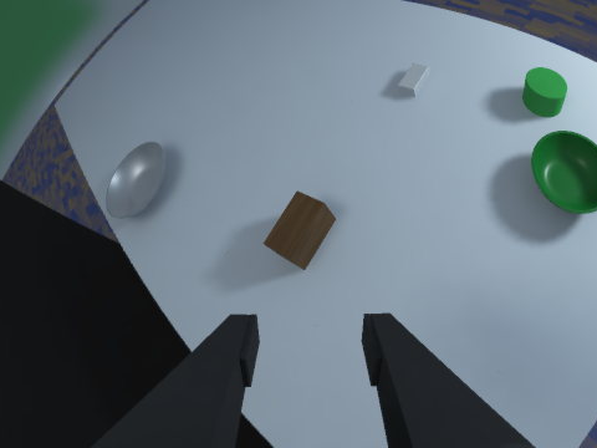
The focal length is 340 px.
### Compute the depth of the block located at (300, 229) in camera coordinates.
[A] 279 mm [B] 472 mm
[A]

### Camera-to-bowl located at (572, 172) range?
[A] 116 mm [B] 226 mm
[B]

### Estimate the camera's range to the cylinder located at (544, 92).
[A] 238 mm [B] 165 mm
[A]

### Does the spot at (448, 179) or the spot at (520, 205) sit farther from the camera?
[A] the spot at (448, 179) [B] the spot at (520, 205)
[A]

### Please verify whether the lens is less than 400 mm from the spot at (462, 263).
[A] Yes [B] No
[A]

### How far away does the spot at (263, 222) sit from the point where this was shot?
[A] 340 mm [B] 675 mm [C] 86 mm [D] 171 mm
[A]

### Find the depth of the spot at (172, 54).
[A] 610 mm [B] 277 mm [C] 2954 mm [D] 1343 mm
[A]

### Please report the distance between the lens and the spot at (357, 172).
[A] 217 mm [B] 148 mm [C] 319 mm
[C]

